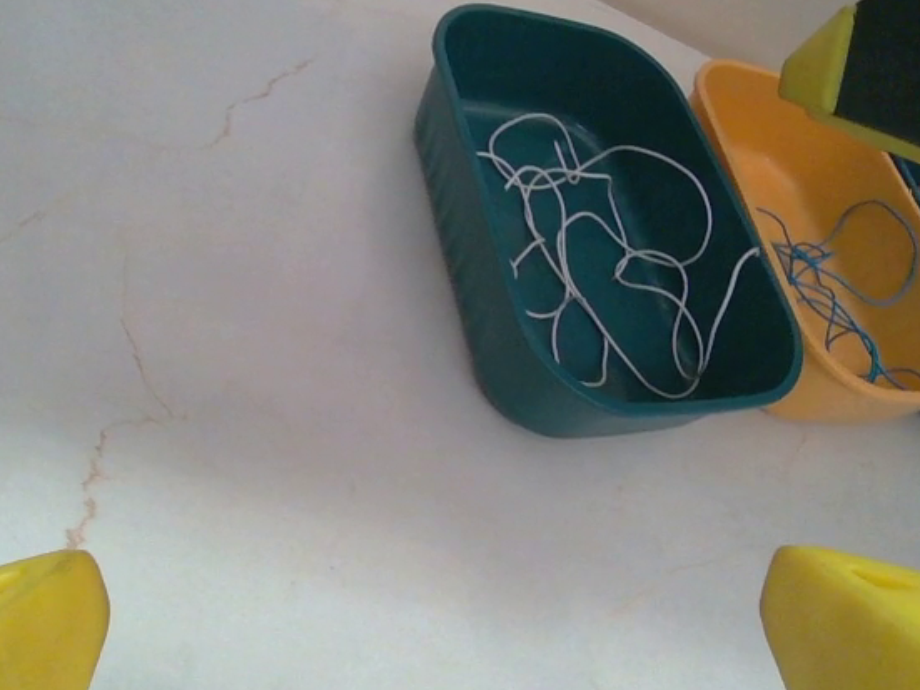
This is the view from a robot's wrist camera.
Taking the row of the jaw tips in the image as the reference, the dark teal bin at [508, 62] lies above it.
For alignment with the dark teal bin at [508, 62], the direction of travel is right.
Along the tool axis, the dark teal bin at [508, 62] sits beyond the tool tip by 0.35 m.
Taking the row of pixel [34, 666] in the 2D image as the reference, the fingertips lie above it.
